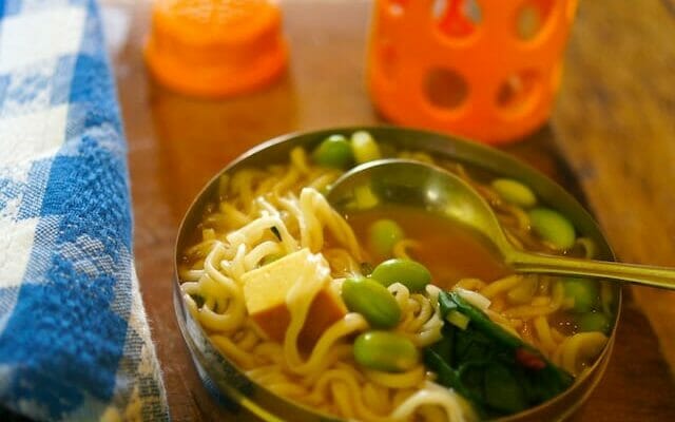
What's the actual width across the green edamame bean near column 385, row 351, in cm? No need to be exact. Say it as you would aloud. One centimetre
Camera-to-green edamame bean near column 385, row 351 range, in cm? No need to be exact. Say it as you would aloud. Twenty-nine centimetres
